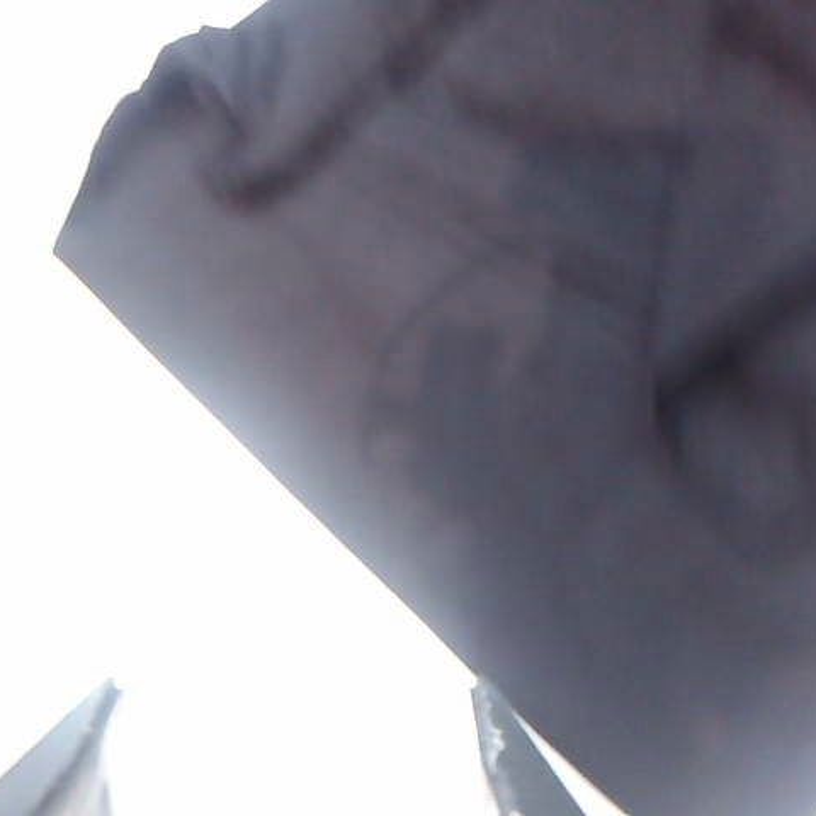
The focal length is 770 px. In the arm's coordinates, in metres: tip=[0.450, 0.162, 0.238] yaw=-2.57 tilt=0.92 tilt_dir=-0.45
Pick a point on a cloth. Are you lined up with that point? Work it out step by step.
Cloth: at (532, 391)
Going straight down, the gripper lands at: (684, 624)
Offset right in the picture ≈ -0.049 m
Offset up in the picture ≈ 0.083 m
Picture right, in the arm's axes = (cos(yaw), sin(yaw)) = (cos(-2.57), sin(-2.57)) = (-0.841, -0.541)
Picture up, in the arm's axes = (-sin(yaw), cos(yaw)) = (0.541, -0.841)
Move = offset right * picture right + offset up * picture up = -0.049 * (-0.841, -0.541) + 0.083 * (0.541, -0.841) = (0.086, -0.043) m
New position = tip + move = (0.450, 0.162) + (0.086, -0.043) = (0.536, 0.119) m
Distance to move = sqrt(0.086^2 + (-0.043)^2) = 0.096 m
Lined up (within 0.02 m)? 0.096 >= 0.02, so no
